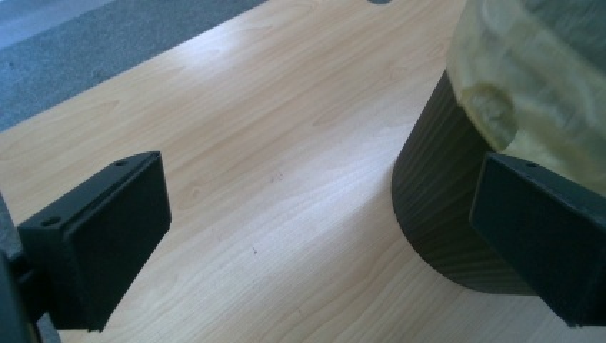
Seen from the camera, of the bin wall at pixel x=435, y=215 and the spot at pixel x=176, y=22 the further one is the spot at pixel x=176, y=22.
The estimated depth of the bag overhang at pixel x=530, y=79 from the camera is 10.4 cm.
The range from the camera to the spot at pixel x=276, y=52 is 41.9 cm.
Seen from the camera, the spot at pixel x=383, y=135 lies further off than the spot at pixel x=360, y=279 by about 6.7 cm.
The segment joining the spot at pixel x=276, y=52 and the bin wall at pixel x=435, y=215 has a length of 29.7 cm.
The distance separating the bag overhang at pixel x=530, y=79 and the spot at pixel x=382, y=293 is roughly 24.5 cm.
